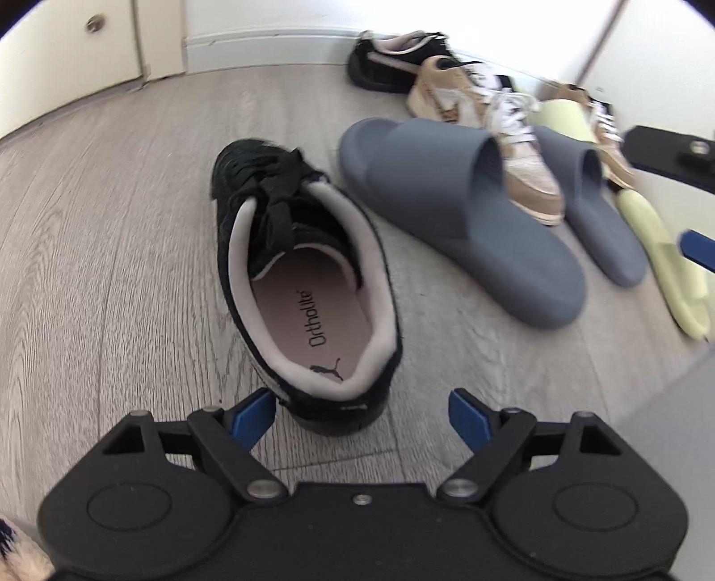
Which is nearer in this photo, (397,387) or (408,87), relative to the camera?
(397,387)

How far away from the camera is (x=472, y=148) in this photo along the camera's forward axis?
0.18m

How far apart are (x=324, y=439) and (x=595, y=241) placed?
28.6 cm

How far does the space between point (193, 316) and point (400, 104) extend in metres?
0.33

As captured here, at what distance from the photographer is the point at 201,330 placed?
0.19m

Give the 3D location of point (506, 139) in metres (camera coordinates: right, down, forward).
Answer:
(0.123, -0.150, 0.241)

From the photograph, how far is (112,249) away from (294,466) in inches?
8.23

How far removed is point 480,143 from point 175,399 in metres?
0.24

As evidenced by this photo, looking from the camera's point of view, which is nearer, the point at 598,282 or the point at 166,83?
the point at 598,282

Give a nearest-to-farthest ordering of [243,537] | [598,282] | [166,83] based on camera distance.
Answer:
[243,537] → [598,282] → [166,83]

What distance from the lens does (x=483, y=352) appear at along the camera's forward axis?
0.20 meters

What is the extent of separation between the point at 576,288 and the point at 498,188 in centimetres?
9.3

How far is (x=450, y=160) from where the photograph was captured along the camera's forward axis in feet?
0.61

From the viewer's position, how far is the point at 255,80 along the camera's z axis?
0.33m

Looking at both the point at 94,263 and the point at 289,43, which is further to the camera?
the point at 289,43

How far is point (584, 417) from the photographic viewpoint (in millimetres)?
80

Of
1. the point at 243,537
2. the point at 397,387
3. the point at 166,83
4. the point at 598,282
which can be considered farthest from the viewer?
the point at 166,83

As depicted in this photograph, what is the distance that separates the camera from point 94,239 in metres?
0.20

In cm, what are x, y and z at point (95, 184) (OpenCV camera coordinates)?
(-26.1, -12.6, 23.0)

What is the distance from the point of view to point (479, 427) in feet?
0.32

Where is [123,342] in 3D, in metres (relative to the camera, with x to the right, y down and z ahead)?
(-0.154, 0.019, 0.174)

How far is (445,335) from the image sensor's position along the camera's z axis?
0.20 meters

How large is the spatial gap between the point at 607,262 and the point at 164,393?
1.195 ft
